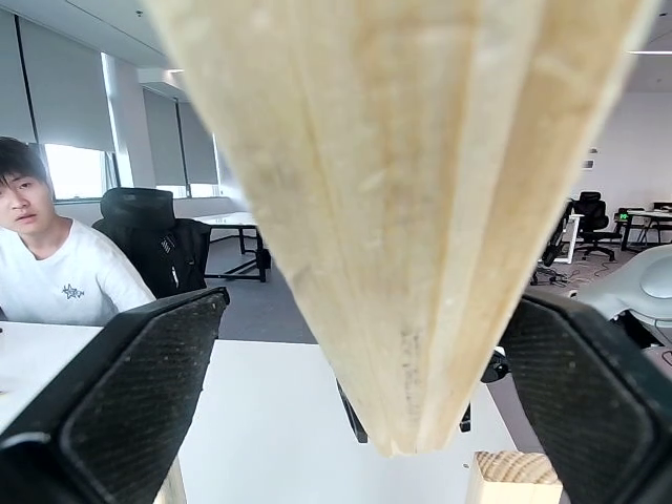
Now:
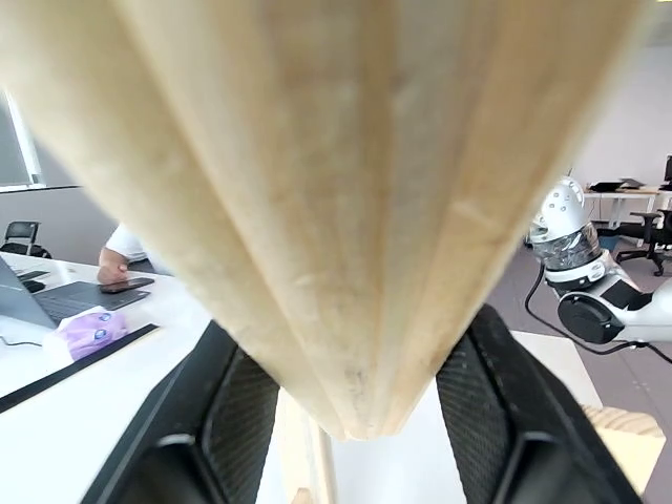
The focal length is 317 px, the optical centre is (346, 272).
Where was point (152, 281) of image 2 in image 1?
out of view
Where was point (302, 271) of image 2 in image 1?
moved
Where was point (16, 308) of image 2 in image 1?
out of view
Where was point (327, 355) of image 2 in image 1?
moved
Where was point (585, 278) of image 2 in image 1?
hidden
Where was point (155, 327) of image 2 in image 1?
out of view
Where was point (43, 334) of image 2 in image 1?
out of view
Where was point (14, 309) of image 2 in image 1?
out of view
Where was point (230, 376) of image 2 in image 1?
on the gripper
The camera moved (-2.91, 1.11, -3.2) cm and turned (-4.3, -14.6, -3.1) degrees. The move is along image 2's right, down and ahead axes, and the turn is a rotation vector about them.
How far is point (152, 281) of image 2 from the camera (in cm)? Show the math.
Match in image 1: out of view, so can't triangulate
Depth by eye: about 104.7 cm
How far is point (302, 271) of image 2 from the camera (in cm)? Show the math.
Match in image 1: it moved, so can't triangulate
Depth by eye: about 5.2 cm
